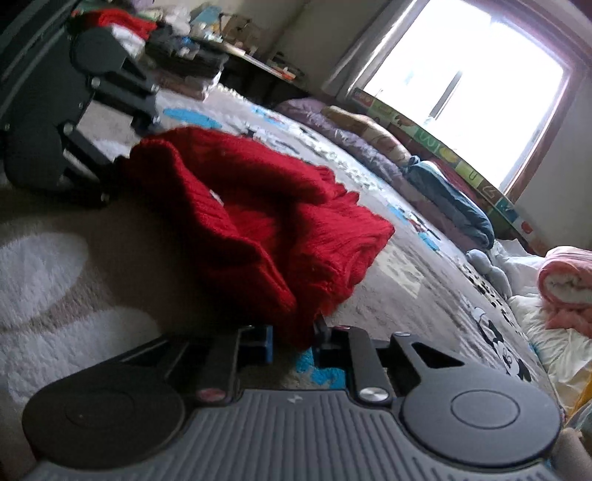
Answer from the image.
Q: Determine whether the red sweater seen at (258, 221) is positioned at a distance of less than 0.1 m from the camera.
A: No
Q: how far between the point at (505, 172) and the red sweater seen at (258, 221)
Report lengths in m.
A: Just about 1.940 m.
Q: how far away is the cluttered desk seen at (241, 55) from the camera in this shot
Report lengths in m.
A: Close to 1.189 m.
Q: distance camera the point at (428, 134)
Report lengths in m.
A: The depth is 1.474 m.
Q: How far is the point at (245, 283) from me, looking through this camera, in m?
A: Its depth is about 0.118 m.
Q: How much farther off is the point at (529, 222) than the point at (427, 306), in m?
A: The point at (529, 222) is farther by 0.933 m.
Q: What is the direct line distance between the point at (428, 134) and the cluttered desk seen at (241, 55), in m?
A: It comes to 1.202 m.
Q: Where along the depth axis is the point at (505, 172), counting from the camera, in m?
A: I'd say 1.384 m.
